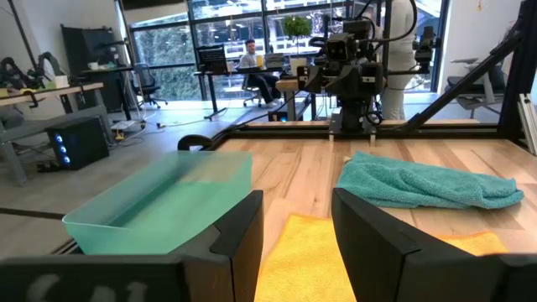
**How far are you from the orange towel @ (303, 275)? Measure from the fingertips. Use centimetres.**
roughly 24.2 centimeters

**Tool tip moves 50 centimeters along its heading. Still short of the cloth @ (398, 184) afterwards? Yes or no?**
No

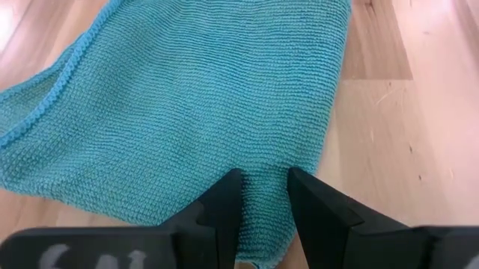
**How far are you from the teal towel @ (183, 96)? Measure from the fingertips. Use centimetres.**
roughly 6.1 centimeters

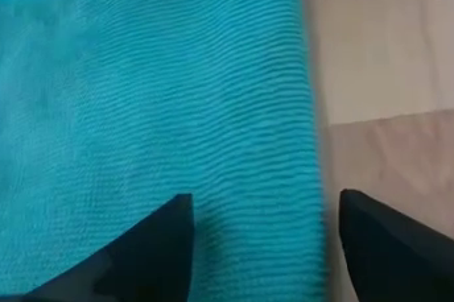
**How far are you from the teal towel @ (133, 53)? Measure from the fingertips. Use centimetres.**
roughly 7.0 centimeters

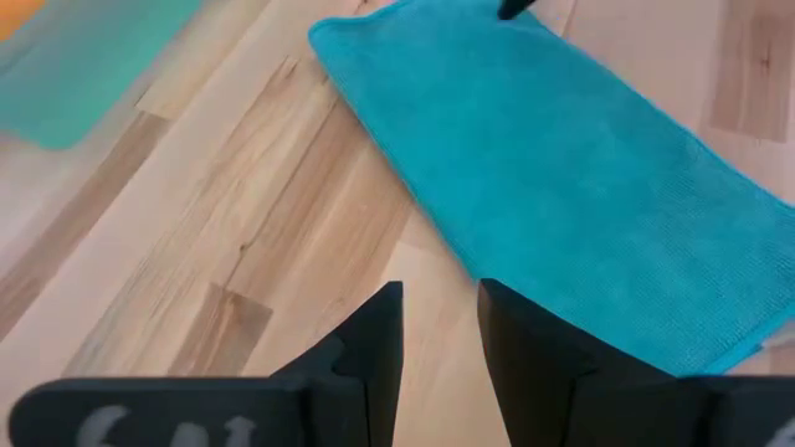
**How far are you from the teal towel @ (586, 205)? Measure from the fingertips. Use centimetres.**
roughly 13.7 centimeters

